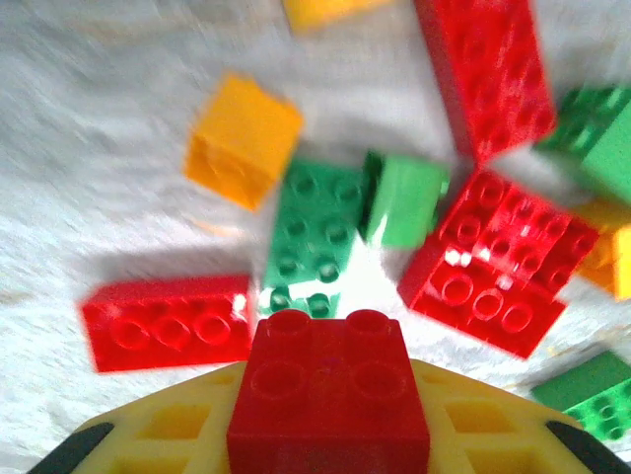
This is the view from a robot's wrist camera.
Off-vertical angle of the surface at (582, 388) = 2°
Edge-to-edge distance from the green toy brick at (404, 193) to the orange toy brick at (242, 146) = 28 mm
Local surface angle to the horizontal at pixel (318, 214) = 3°
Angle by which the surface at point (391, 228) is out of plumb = 79°
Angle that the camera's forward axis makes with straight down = 19°
